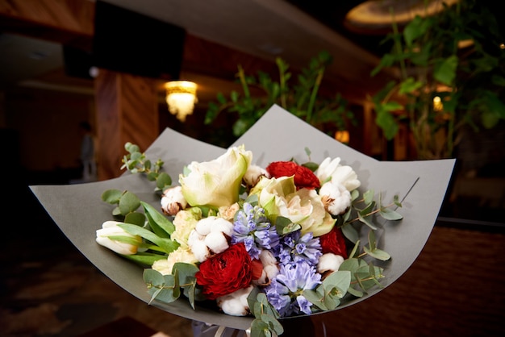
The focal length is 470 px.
- Could you estimate how far the red ranunculus flower at x=225, y=272 is from the camera?
- 49 cm.
- Range to the surface at x=285, y=119?
- 74 cm.
- Measure how far the red ranunculus flower at x=225, y=272 and the surface at x=408, y=170 are from each other.
- 29 cm.
- Pick the nearer of the potted green plant at x=284, y=97 and the surface at x=408, y=170.
- The surface at x=408, y=170.
- If I'm looking through this camera, how far away is the green leaf at x=151, y=237?
- 57 cm.
- What is the direct line distance between the surface at x=140, y=185 and the potted green plant at x=284, y=97?
- 145 cm.
- How far away does the surface at x=280, y=126 sit from the point where this was shot?
- 75 cm.
- Can you tell how far the surface at x=140, y=185 is from the camera?
- 71 cm.
